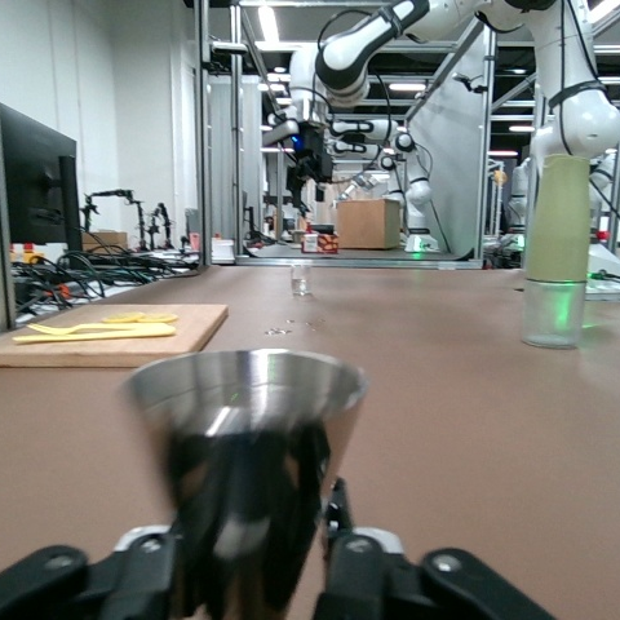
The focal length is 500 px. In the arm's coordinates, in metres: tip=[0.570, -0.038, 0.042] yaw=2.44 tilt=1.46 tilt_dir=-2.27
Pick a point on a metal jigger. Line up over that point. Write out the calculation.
Metal jigger: at (248, 426)
Spot straight below the gripper: (269, 504)
Offset right in the picture ≈ 0.001 m
Offset up in the picture ≈ -0.052 m, ignoring height (the point only appears above the landing spot because of the viewpoint)
Picture right, in the arm's axes = (cos(yaw), sin(yaw)) = (cos(2.44), sin(2.44)) = (-0.764, 0.645)
Picture up, in the arm's axes = (-sin(yaw), cos(yaw)) = (-0.645, -0.764)
Move = offset right · picture right + offset up · picture up = 0.001 · (-0.764, 0.645) + (-0.052) · (-0.645, -0.764) = (0.033, 0.040) m
Target = tip + move = (0.570, -0.038) + (0.033, 0.040) = (0.603, 0.002) m
Length of the move = √(0.033² + 0.040²) = 0.052 m
Lined up already (within 0.02 m)? 0.052 ≥ 0.02, so no
